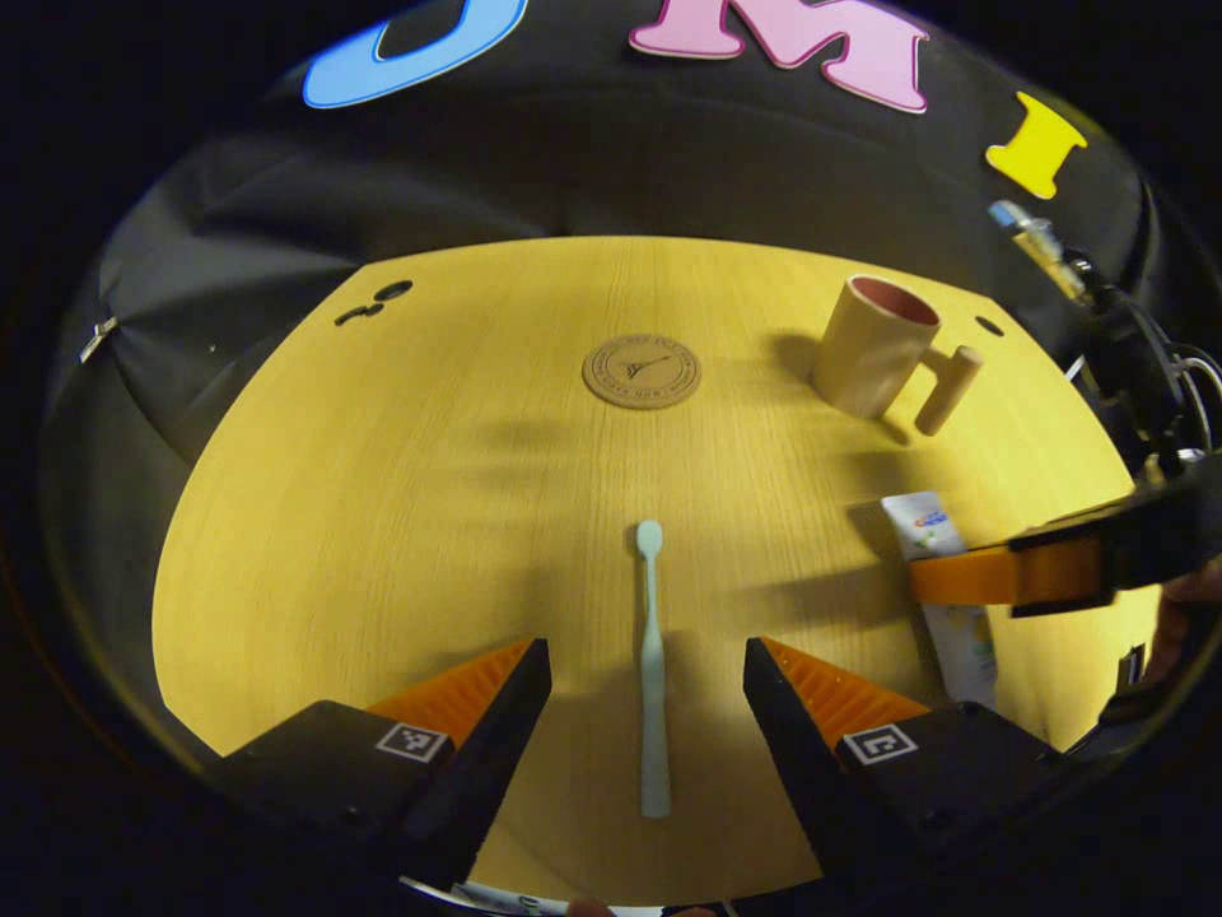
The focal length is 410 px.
Check whether the width of the coaster is under 4.9 centimeters. no
What's the spatial distance between the toothbrush at (x=648, y=533) and the beige cup at (x=881, y=333)? Answer in cm. 20.9 centimeters
Which one's further back, the coaster or the toothbrush? the coaster
